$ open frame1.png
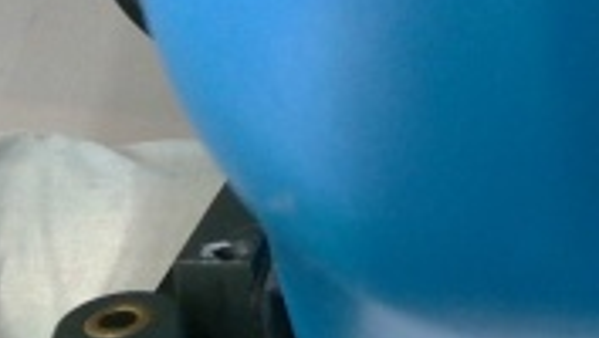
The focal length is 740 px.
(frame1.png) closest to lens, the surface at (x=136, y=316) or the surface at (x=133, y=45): The surface at (x=136, y=316).
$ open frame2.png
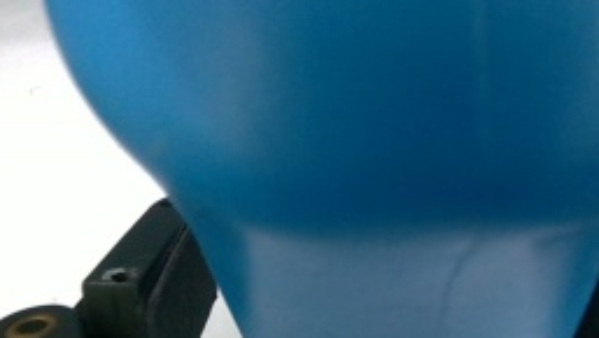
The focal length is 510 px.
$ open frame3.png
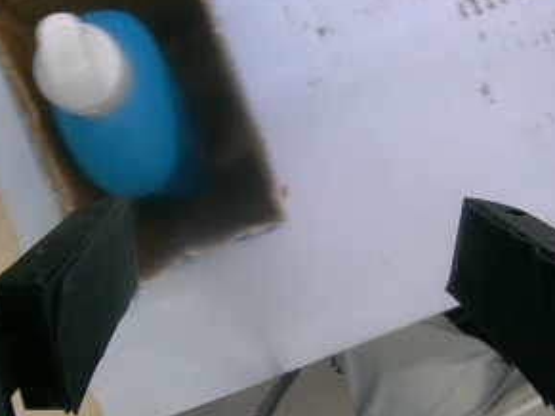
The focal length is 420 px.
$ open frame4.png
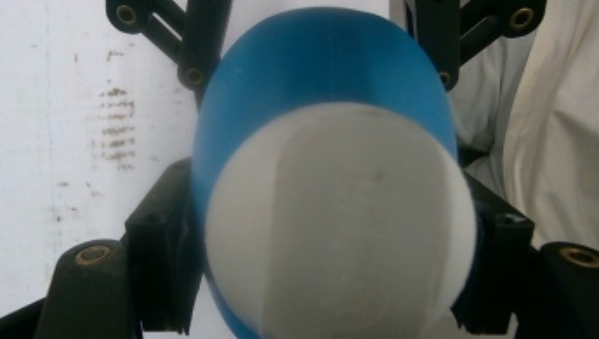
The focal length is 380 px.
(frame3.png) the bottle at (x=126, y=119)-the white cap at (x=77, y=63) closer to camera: The white cap.
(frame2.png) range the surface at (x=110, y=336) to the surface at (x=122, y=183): 0.2 meters.
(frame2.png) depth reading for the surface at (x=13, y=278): 0.2 meters.
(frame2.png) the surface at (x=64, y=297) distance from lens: 0.2 meters.
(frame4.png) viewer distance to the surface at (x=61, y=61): 0.3 meters.
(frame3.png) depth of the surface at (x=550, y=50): 0.4 meters.
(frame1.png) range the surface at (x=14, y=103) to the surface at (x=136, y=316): 1.3 meters.
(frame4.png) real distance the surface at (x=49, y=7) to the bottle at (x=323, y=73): 0.4 meters.
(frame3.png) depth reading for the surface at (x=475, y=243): 0.1 meters.
